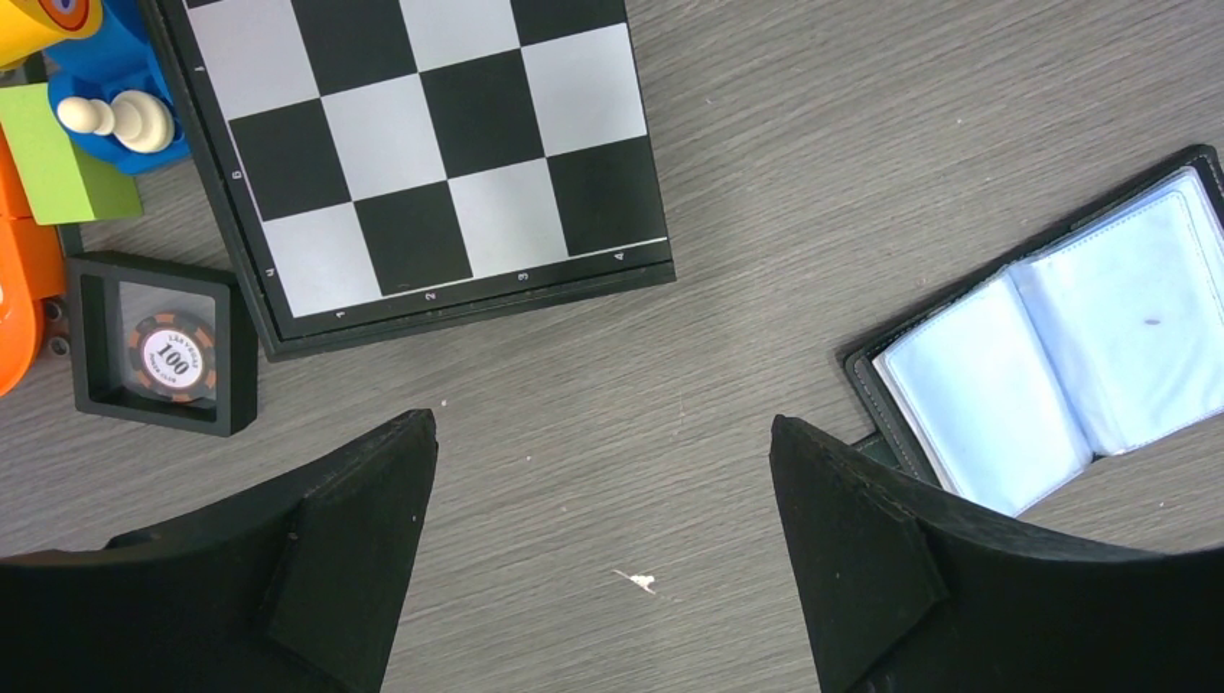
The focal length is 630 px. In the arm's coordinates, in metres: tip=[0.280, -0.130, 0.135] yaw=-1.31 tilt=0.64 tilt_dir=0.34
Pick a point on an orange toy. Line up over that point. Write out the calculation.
Orange toy: pixel (32, 259)
Where the gripper would land: (618, 325)
Offset right in the picture ≈ -0.236 m
Offset up in the picture ≈ 0.029 m
Picture right, in the arm's axes = (cos(yaw), sin(yaw)) = (cos(-1.31), sin(-1.31)) = (0.258, -0.966)
Picture up, in the arm's axes = (-sin(yaw), cos(yaw)) = (0.966, 0.258)
Move = offset right × picture right + offset up × picture up = -0.236 × (0.258, -0.966) + 0.029 × (0.966, 0.258) = (-0.033, 0.235) m
New position = tip + move = (0.280, -0.130) + (-0.033, 0.235) = (0.247, 0.105) m
Distance to move = √((-0.033)² + 0.235²) = 0.237 m
Lined up already (within 0.02 m)? 0.237 ≥ 0.02, so no
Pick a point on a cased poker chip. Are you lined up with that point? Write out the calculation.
Cased poker chip: pixel (172, 345)
Where the gripper would land: (618, 325)
Offset right in the picture ≈ -0.194 m
Offset up in the picture ≈ -0.010 m
Picture right, in the arm's axes = (cos(yaw), sin(yaw)) = (cos(-1.31), sin(-1.31)) = (0.258, -0.966)
Picture up, in the arm's axes = (-sin(yaw), cos(yaw)) = (0.966, 0.258)
Move = offset right × picture right + offset up × picture up = -0.194 × (0.258, -0.966) + (-0.010) × (0.966, 0.258) = (-0.060, 0.185) m
New position = tip + move = (0.280, -0.130) + (-0.060, 0.185) = (0.220, 0.055) m
Distance to move = √((-0.060)² + 0.185²) = 0.194 m
Lined up (within 0.02 m)? 0.194 ≥ 0.02, so no
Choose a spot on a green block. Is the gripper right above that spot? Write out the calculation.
Green block: pixel (78, 191)
Where the gripper would land: (618, 325)
Offset right in the picture ≈ -0.208 m
Offset up in the picture ≈ 0.055 m
Picture right, in the arm's axes = (cos(yaw), sin(yaw)) = (cos(-1.31), sin(-1.31)) = (0.258, -0.966)
Picture up, in the arm's axes = (-sin(yaw), cos(yaw)) = (0.966, 0.258)
Move = offset right × picture right + offset up × picture up = -0.208 × (0.258, -0.966) + 0.055 × (0.966, 0.258) = (-0.001, 0.215) m
New position = tip + move = (0.280, -0.130) + (-0.001, 0.215) = (0.279, 0.085) m
Distance to move = √((-0.001)² + 0.215²) = 0.215 m
Lined up (within 0.02 m)? 0.215 ≥ 0.02, so no
